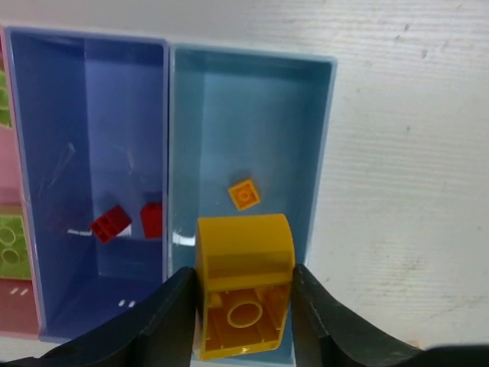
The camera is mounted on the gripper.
**Question:** Estimate how far the orange lego at (243, 194) lies from the yellow-green lego at (1, 224) in the physical scene. Round it. Answer in a sentence.
**Answer:** distance from the yellow-green lego at (1, 224) to the orange lego at (243, 194) is roughly 16 cm

